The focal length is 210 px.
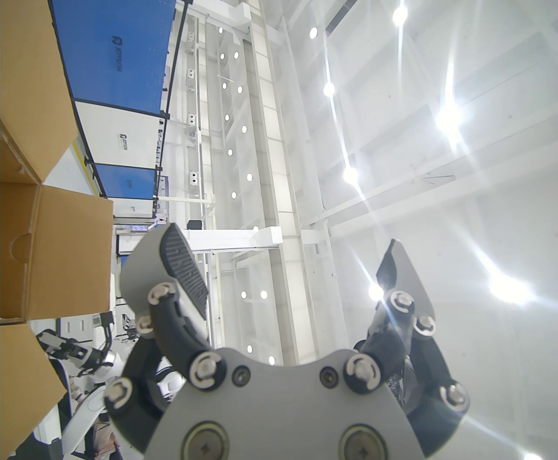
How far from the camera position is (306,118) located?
522.0 cm

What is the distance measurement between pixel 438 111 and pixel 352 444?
447.5 centimetres

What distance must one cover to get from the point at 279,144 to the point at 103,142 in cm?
392.0

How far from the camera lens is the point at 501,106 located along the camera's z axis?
8.564 ft

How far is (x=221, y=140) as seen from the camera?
7001mm

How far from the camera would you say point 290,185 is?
560.5 centimetres

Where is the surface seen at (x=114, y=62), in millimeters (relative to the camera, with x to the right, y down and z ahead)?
(-1643, -1603, 1838)

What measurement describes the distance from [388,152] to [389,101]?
3.066ft

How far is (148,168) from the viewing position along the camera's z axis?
3.520m

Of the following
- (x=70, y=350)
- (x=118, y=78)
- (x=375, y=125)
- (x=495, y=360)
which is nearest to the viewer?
(x=70, y=350)

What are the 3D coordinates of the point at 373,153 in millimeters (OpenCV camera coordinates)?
(1760, -1510, 4120)

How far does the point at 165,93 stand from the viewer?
2338mm

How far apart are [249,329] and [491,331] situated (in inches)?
223.70

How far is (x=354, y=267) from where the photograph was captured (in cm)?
446.0

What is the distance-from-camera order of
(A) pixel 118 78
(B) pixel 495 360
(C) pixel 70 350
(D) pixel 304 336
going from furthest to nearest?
(D) pixel 304 336, (B) pixel 495 360, (A) pixel 118 78, (C) pixel 70 350

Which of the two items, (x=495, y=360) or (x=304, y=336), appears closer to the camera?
(x=495, y=360)

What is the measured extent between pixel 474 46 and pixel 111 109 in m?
5.050

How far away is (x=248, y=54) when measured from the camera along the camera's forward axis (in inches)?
246.10

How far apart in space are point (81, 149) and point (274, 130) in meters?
4.227

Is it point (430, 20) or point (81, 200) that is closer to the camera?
point (81, 200)

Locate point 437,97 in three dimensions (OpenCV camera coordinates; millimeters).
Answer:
(2462, -2146, 3195)

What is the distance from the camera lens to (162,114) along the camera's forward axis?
2.547 m
